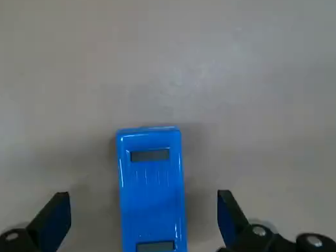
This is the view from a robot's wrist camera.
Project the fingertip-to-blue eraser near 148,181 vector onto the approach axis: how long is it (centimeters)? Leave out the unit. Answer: 3.7
